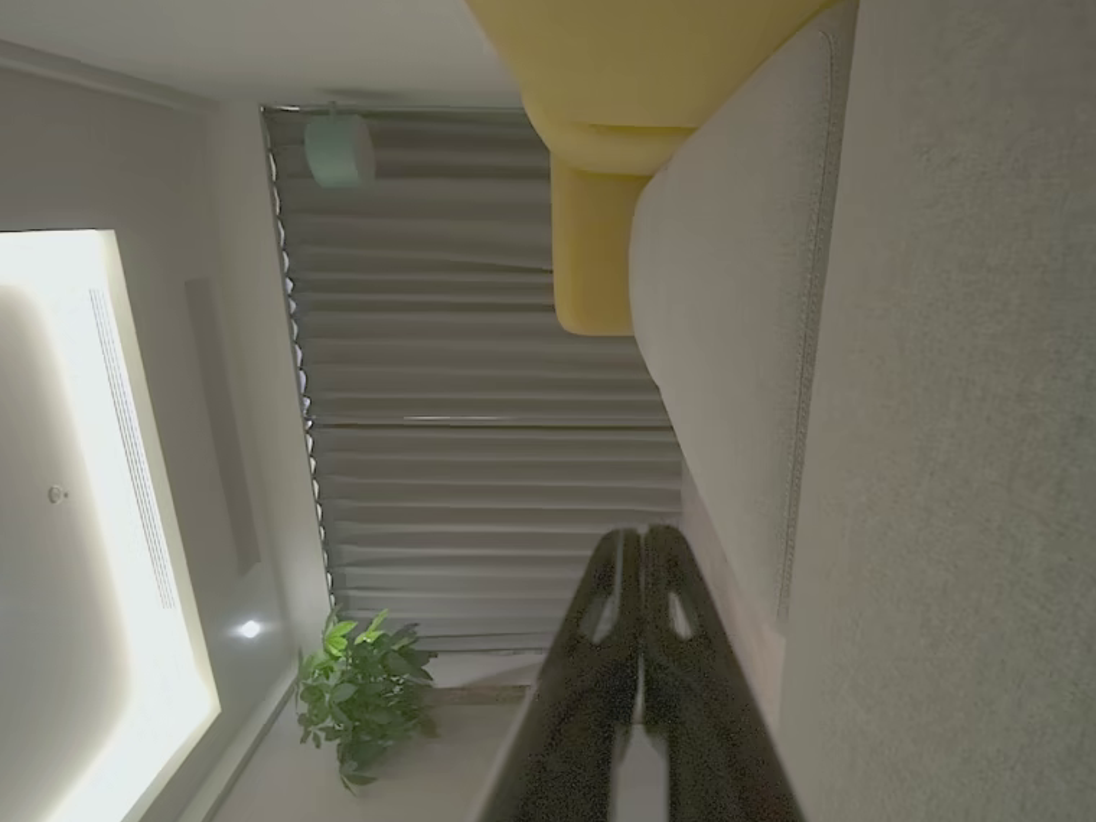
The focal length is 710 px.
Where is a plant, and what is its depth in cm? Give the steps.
Position in the image: (362, 685)
Edges: (366, 623), (366, 783)
Size in pixels = 783 − 623 = 160 px
Real size ≈ 74.5 cm
Depth = focal length × real size / size in pixels = 710 × 74.5 / 160 = 330.6 cm
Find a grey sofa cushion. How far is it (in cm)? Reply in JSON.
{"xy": [753, 358], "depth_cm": 64.3}
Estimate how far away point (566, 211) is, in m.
2.660
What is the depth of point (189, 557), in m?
3.343
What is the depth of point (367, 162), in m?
2.963
